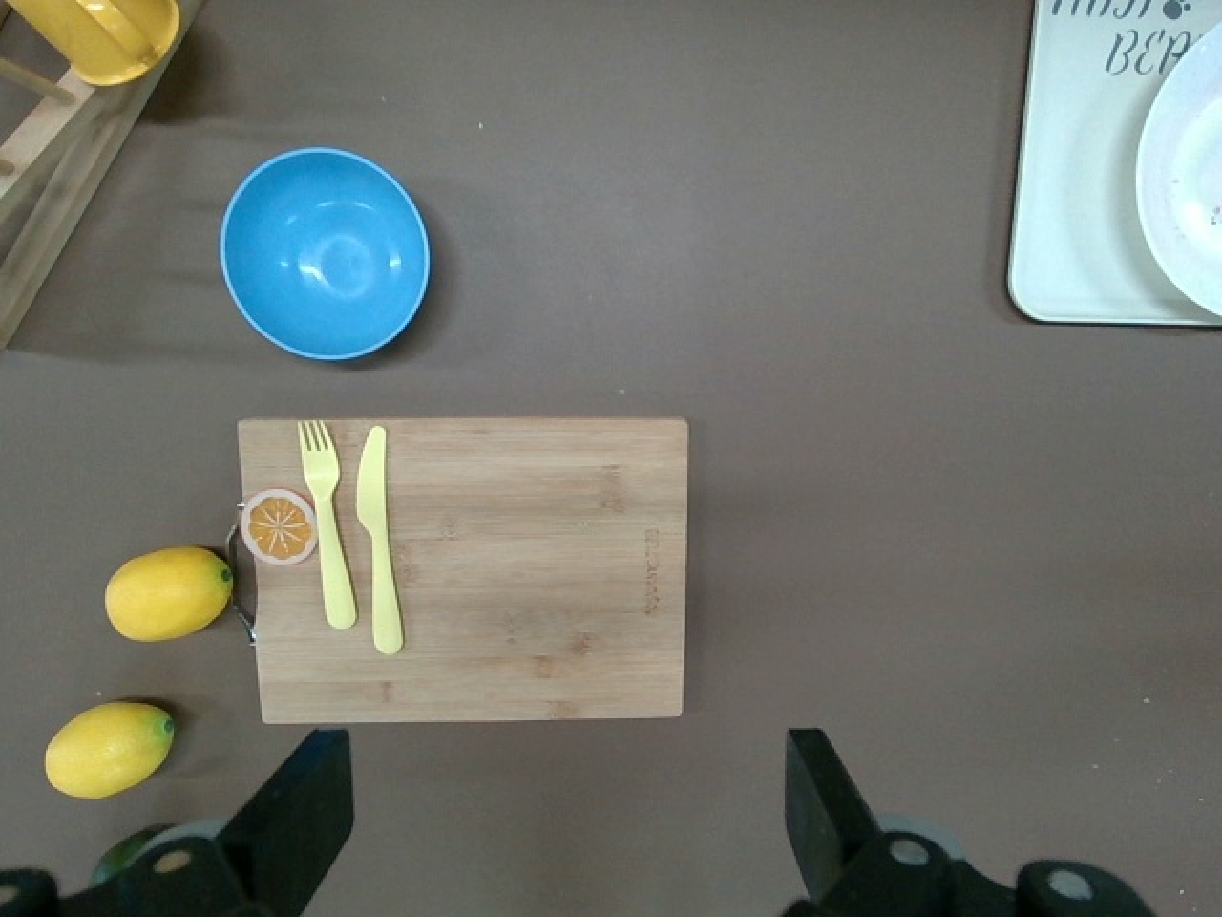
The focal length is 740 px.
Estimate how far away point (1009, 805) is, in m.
0.63
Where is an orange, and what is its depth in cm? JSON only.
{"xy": [277, 516], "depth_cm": 54.6}
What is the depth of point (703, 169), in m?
0.54
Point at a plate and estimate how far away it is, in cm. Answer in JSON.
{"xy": [1180, 134], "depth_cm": 54.9}
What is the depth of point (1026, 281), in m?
0.56
